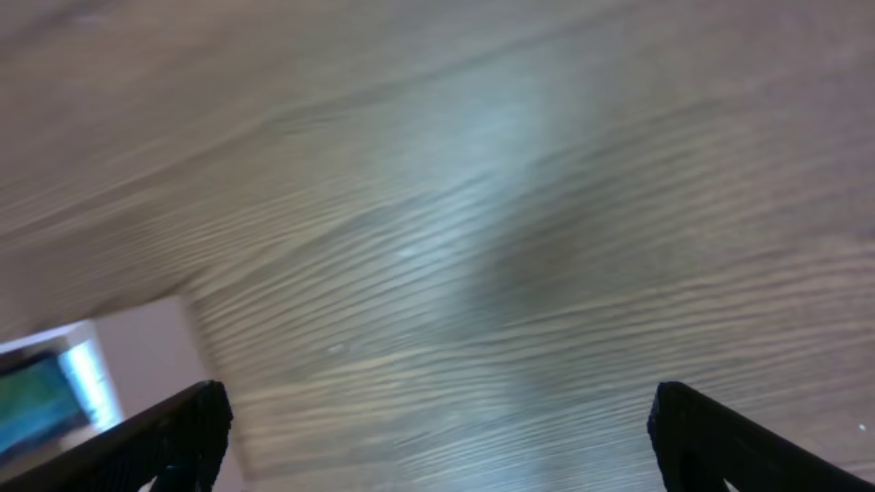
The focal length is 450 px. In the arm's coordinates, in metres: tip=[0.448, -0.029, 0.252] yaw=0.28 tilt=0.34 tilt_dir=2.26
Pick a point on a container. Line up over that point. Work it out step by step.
Container: pixel (130, 362)
Where the gripper would land: (481, 251)
Error right in the image ~ -0.257 m
Error up in the image ~ -0.081 m
Image right, in the arm's axes = (cos(yaw), sin(yaw)) = (cos(0.28), sin(0.28)) = (0.961, 0.276)
Image up, in the arm's axes = (-sin(yaw), cos(yaw)) = (-0.276, 0.961)
Move = error right * image right + error up * image up = -0.257 * (0.961, 0.276) + (-0.081) * (-0.276, 0.961) = (-0.225, -0.149) m
Target = tip + move = (0.448, -0.029) + (-0.225, -0.149) = (0.223, -0.178) m
Length of the move = sqrt((-0.225)**2 + (-0.149)**2) = 0.270 m
Lined up before the move (within 0.02 m)? 0.270 >= 0.02, so no
